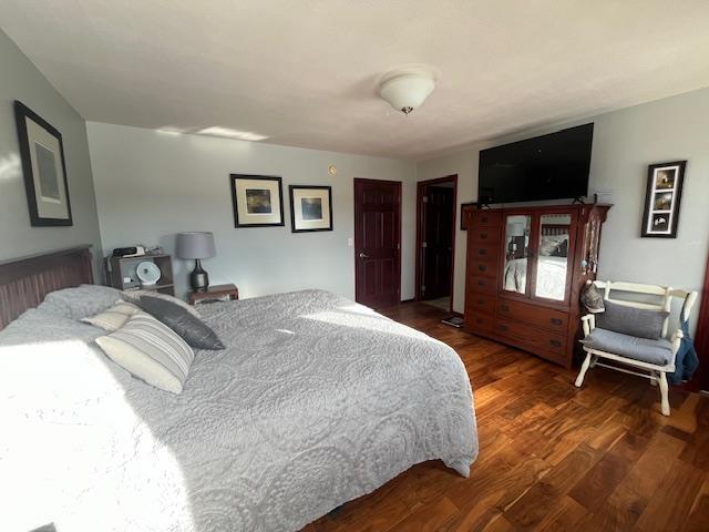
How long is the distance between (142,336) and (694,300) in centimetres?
358

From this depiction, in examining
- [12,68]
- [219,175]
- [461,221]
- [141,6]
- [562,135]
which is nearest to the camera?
[141,6]

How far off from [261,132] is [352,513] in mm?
3290

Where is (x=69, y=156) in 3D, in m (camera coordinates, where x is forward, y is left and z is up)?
(2.30, 2.19, 0.84)

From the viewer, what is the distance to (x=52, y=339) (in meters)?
1.05

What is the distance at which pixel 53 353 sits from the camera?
3.25 ft

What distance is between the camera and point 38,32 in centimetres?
149

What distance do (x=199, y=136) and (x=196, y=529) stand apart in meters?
3.47

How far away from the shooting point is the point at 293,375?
1.37 meters

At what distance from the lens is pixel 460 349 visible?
333 centimetres

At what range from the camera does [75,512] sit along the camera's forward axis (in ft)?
2.62

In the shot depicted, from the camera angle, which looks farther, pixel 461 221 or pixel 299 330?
pixel 461 221

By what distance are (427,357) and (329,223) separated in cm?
296

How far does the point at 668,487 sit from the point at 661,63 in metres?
2.49

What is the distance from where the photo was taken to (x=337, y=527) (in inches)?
56.4

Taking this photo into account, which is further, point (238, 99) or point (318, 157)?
point (318, 157)

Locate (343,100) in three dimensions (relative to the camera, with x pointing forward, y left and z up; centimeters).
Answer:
(236, 8, 130)

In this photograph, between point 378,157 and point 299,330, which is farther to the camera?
point 378,157

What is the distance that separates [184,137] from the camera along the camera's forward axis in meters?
3.23

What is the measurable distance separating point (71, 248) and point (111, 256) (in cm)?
90

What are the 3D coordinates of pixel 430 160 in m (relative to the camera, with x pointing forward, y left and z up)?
(4.61, -1.16, 1.62)

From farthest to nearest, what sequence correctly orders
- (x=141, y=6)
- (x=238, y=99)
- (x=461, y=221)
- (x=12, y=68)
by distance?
(x=461, y=221) > (x=238, y=99) > (x=12, y=68) > (x=141, y=6)

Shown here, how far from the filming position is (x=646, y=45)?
170 centimetres
